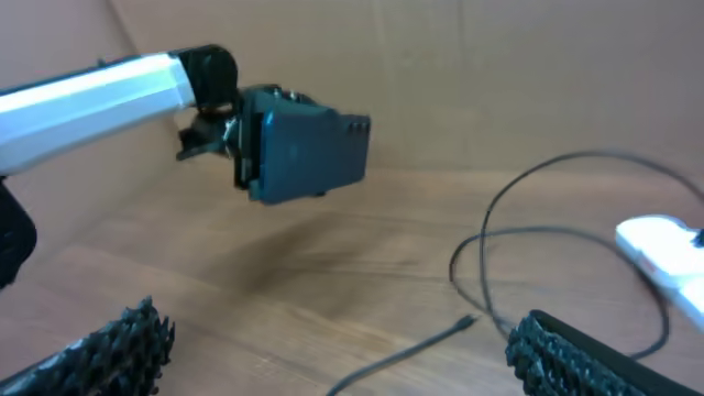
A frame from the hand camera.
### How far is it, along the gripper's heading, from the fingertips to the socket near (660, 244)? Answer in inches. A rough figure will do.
~10in

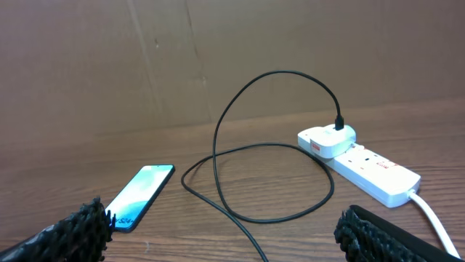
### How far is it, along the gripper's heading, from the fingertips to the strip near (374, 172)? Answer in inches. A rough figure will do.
~8in

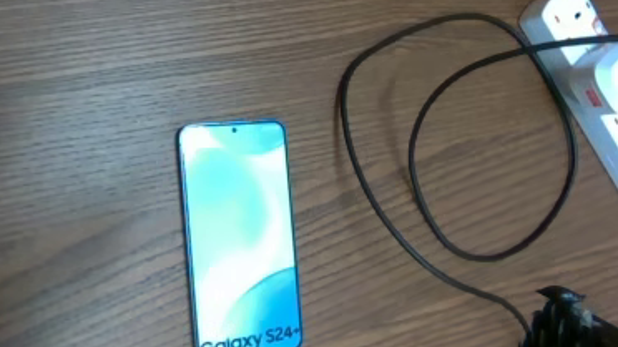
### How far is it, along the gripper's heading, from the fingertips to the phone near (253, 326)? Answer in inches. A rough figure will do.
~8in

